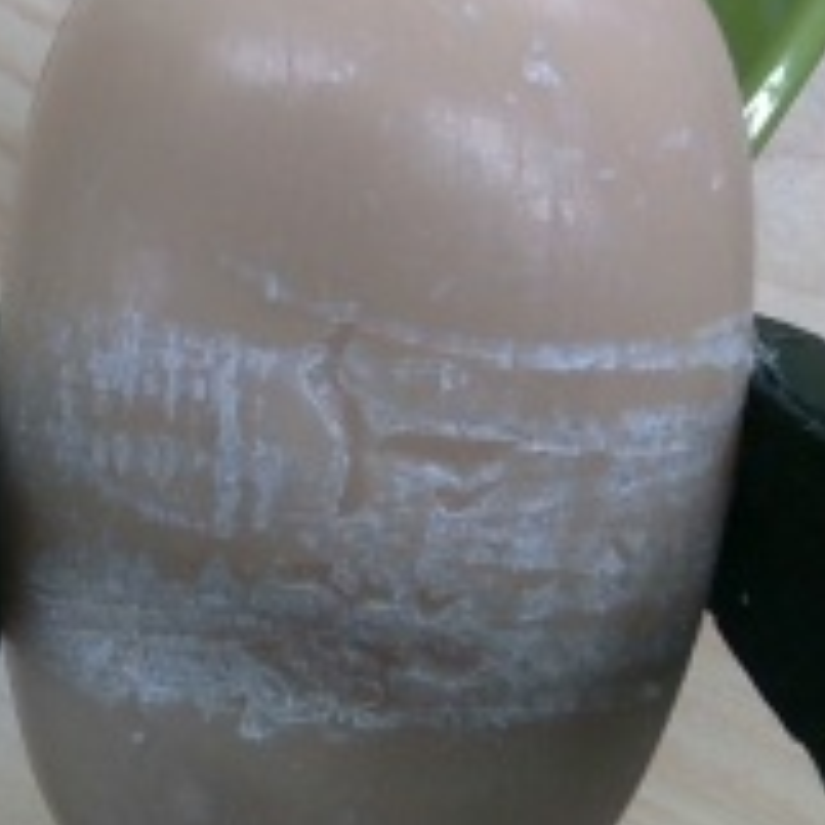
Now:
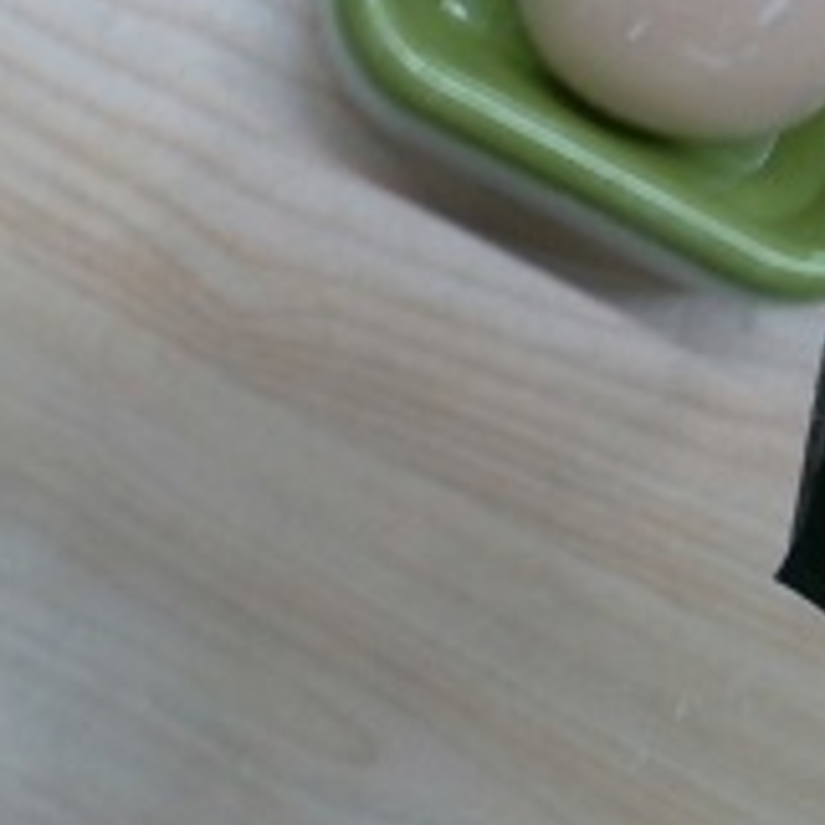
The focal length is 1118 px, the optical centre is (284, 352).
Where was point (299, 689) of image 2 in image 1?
hidden
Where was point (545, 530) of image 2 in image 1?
hidden
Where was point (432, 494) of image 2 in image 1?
hidden
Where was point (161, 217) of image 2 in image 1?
out of view
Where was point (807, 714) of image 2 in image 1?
hidden
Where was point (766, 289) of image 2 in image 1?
hidden
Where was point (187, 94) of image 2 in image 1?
out of view
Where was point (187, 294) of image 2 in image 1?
out of view
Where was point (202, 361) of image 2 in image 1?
out of view
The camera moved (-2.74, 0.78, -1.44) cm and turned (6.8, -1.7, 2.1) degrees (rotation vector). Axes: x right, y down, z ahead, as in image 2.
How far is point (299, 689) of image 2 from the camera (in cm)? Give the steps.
In image 1: hidden, so can't triangulate
Depth ~ 19.2 cm
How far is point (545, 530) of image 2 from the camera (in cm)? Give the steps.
In image 1: hidden, so can't triangulate
Depth ~ 19.0 cm
